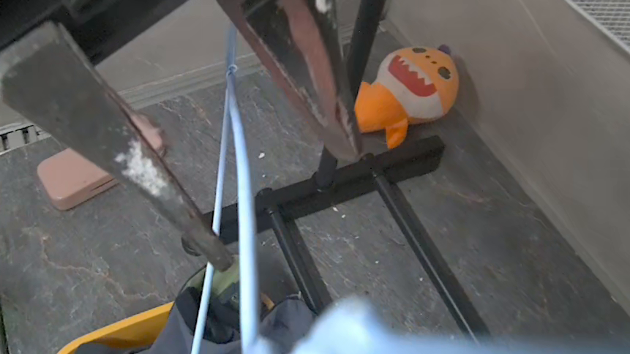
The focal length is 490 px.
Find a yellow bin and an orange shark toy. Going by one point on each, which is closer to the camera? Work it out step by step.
Yellow bin: pixel (134, 332), depth ≈ 51.0 cm
Orange shark toy: pixel (412, 94), depth ≈ 69.9 cm
Compare the depths: 51.0 < 69.9
Closer: yellow bin
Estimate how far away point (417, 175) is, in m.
0.71
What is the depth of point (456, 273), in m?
0.63
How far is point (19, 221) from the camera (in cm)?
63.8
